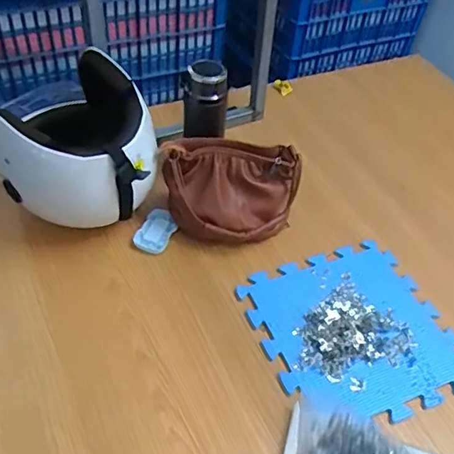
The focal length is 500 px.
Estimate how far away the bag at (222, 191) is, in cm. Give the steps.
Edges: (160, 169), (302, 169)
Real span ≈ 23.2 cm
Apparent span = 302 - 160 = 142 px
Distance from the camera = focal length * real span / apparent span = 500 * 23.2 / 142 = 81.7 cm
